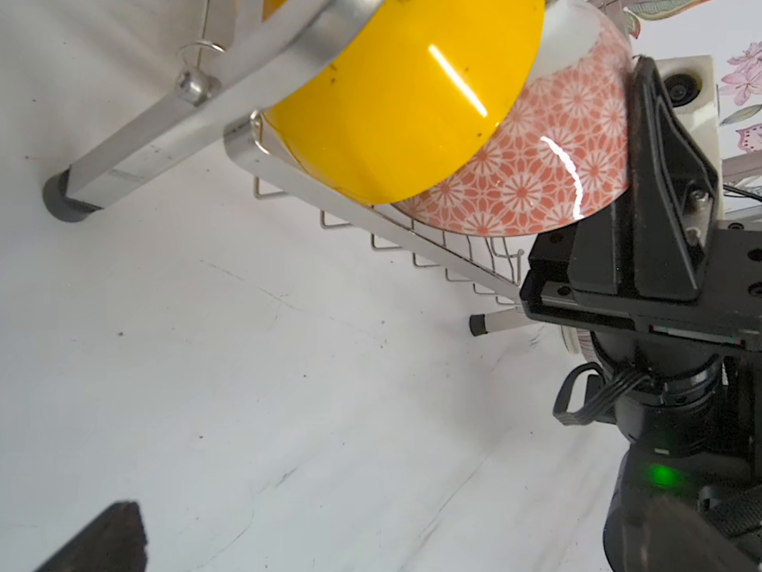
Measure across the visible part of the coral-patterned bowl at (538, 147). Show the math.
True size ≈ 8.3 cm
Opposite edges: (480, 236), (628, 44)
Size in the image = √((628 − 480)² + (236 − 44)²) = 242 px
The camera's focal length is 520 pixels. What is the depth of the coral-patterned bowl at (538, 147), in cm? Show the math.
Depth = focal length × true size ÷ size in the image = 520 × 8.3 ÷ 242 = 17.8 cm
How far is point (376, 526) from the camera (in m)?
0.276
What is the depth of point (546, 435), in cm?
50.3
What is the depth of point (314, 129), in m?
0.165
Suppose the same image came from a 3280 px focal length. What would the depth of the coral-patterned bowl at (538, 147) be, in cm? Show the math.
Depth = focal length × true size ÷ size in the image = 3280 × 8.3 ÷ 242 = 112.5 cm
